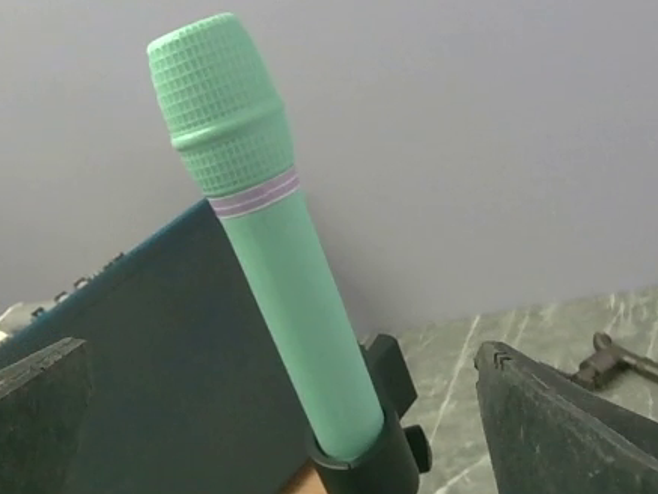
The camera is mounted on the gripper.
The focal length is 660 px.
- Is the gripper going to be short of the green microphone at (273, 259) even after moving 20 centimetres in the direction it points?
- No
